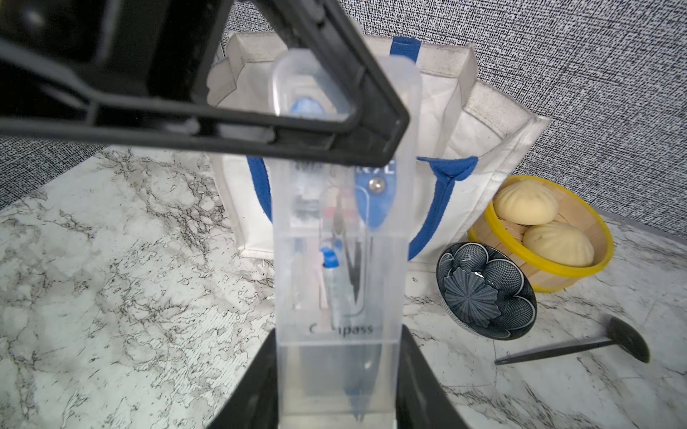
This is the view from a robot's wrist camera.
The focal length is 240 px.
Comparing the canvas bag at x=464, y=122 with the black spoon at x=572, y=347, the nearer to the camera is the canvas bag.
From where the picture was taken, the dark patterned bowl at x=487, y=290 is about 33.3 cm away.
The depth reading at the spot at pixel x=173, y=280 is 34.7 cm.
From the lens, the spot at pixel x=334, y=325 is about 8.1 cm away.
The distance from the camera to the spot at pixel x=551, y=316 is 33.6 cm.
